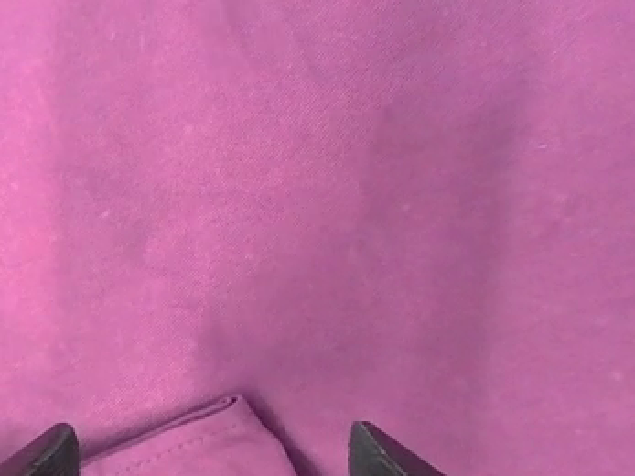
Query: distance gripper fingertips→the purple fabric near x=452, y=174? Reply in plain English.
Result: roughly 8.2 cm
